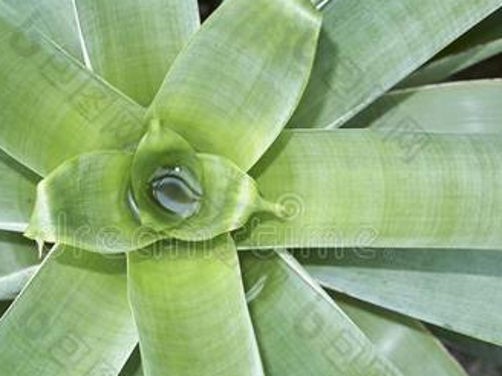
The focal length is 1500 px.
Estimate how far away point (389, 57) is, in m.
0.856
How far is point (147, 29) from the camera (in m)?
0.834
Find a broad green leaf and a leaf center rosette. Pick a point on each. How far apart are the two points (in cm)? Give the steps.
Broad green leaf: at (473, 191), depth ≈ 79.6 cm
Leaf center rosette: at (144, 196), depth ≈ 75.1 cm
Offset across the image ≈ 17.3 cm
Depth offset = 79.6 - 75.1 = 4.5 cm
Total distance = √(offset across the image² + depth offset²) = √(17.3² + 4.5²) = 17.9 cm
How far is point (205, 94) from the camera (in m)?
0.777
